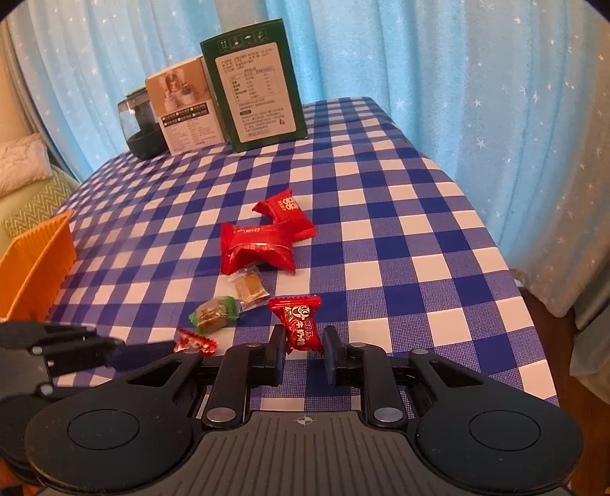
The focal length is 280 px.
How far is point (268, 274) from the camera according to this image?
0.24 m

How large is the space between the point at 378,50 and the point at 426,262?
576mm

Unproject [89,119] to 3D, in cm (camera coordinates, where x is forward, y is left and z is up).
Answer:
(88.5, 96.4, 65.1)

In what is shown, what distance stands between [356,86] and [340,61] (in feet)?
0.24

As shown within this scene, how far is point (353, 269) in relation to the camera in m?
0.23

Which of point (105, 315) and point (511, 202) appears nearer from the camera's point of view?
point (105, 315)

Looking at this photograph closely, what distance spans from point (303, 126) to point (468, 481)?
1.517 ft

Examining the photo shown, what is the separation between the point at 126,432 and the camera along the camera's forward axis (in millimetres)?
44

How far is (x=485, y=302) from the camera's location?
0.18 m

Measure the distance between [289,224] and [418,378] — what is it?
0.20 m

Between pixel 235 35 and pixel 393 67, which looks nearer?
pixel 235 35

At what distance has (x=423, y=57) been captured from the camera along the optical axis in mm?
508

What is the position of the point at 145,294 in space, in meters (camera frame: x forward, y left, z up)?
(0.254, 0.159, -0.030)

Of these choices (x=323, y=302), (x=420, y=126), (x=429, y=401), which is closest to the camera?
(x=429, y=401)

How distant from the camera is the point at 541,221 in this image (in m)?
0.72

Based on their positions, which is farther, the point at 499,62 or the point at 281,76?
the point at 499,62

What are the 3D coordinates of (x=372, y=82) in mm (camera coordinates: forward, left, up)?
(577, -165, 440)

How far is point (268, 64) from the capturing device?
34.1cm

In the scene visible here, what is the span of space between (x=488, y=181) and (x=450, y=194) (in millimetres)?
540

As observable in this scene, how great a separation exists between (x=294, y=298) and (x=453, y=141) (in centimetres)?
71.4

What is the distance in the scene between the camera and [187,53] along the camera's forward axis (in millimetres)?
621

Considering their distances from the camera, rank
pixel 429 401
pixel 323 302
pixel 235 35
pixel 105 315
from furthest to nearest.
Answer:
pixel 235 35 > pixel 105 315 > pixel 323 302 > pixel 429 401

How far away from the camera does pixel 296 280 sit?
0.762 feet
